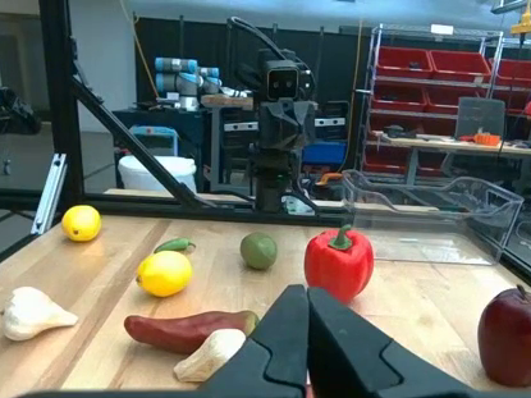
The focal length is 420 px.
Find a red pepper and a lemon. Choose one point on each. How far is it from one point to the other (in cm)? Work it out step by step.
Red pepper: at (338, 264), depth ≈ 46.6 cm
Lemon: at (165, 269), depth ≈ 46.8 cm
Offset across the image ≈ 19.4 cm
Depth offset = 46.8 - 46.6 = 0.2 cm
Total distance = √(offset across the image² + depth offset²) = √(19.4² + 0.2²) = 19.4 cm
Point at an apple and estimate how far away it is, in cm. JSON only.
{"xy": [526, 324], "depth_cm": 34.4}
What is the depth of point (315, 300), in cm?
9.6
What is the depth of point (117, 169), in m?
2.60
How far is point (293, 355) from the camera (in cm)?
6.9
